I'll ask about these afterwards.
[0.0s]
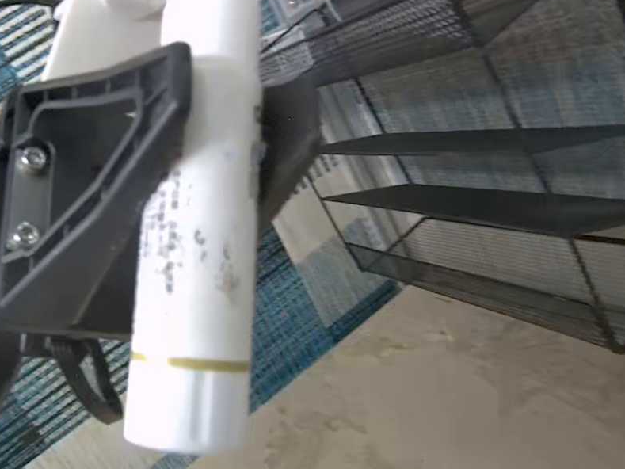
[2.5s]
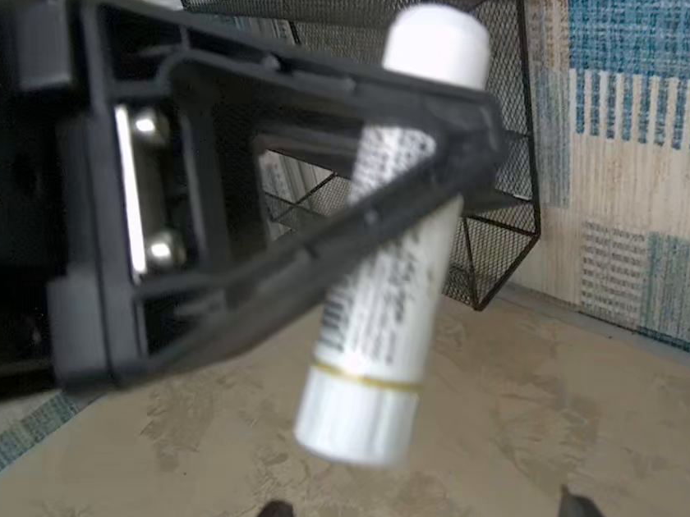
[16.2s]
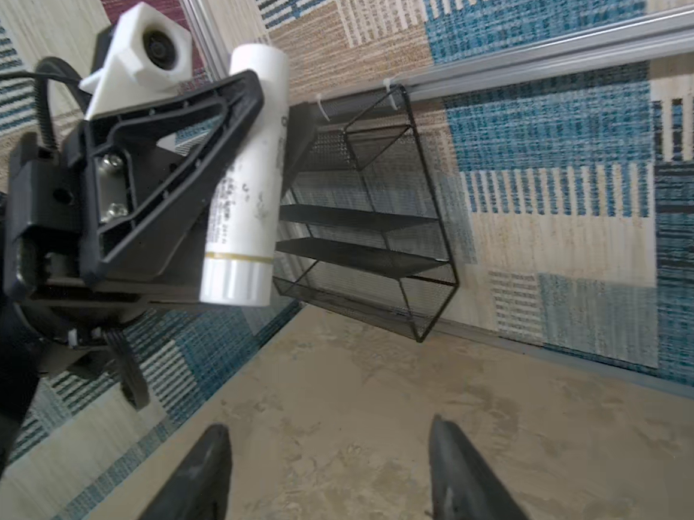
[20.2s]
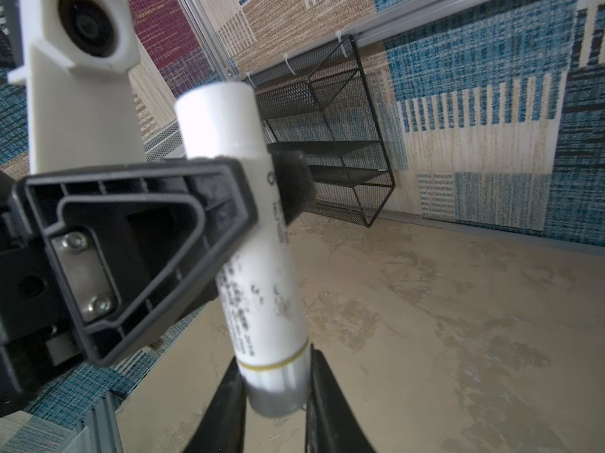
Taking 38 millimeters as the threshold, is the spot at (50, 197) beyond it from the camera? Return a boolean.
true
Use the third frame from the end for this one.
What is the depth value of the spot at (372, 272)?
Estimated at 114 millimeters.
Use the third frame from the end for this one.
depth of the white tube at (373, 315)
Approximately 114 millimeters.
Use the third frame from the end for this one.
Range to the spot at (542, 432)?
Around 484 millimeters.
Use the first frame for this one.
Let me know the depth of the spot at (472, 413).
594 millimeters, roughly.
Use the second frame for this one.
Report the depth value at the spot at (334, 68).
The spot at (334, 68) sits about 109 millimeters away.
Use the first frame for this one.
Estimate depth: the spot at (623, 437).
Approximately 517 millimeters.
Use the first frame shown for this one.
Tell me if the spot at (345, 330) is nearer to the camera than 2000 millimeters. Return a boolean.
true
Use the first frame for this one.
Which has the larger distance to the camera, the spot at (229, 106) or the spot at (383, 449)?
The spot at (383, 449), it's more distant.
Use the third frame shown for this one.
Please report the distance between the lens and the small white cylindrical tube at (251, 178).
I'd estimate 138 millimeters.
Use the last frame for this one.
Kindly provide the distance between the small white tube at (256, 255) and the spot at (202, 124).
~35 millimeters
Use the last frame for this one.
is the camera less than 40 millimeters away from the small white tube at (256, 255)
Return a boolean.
false
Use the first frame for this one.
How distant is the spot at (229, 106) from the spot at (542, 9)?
Around 510 millimeters, point to point.
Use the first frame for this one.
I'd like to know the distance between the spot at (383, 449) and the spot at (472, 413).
I get 92 millimeters.
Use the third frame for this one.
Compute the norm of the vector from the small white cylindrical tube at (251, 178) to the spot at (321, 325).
Best guess: 685 millimeters.
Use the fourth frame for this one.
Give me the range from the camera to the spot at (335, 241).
Around 664 millimeters.
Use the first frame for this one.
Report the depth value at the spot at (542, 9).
It's about 545 millimeters away.
